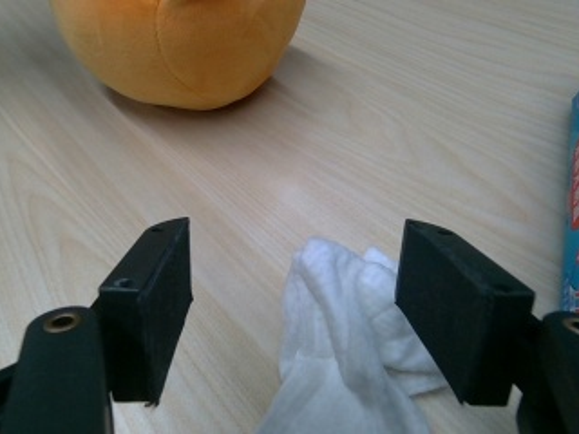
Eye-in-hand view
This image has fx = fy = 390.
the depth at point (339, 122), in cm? 23.8 cm
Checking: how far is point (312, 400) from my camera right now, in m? 0.130 m
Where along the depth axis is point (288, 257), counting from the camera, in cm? 17.8 cm
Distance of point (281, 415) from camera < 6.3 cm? No
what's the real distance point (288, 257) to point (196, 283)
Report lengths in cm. 4.2 cm
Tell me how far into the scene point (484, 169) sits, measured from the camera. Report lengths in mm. 211 mm
